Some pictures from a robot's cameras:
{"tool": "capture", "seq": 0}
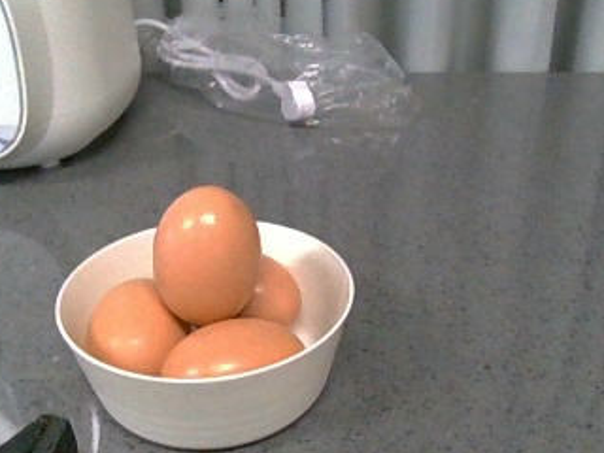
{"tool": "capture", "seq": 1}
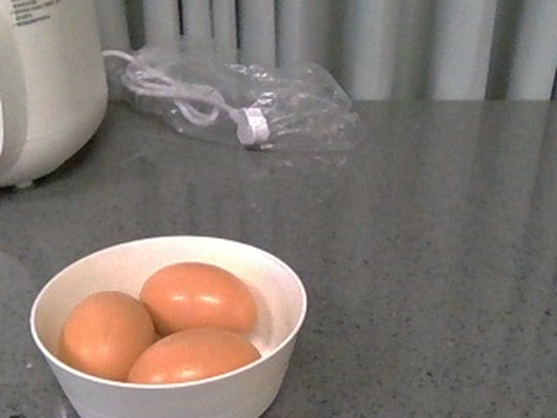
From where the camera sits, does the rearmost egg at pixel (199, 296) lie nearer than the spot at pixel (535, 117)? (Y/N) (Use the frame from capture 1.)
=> Y
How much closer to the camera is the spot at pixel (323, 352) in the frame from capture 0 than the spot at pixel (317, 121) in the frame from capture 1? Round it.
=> 33 centimeters
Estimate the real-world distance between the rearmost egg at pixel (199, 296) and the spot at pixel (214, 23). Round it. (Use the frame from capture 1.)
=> 44 centimeters
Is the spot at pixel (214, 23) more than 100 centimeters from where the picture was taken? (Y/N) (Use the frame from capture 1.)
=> N
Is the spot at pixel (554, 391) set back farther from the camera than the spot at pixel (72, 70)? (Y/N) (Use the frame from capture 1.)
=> N
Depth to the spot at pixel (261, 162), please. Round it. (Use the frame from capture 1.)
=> 58 centimeters
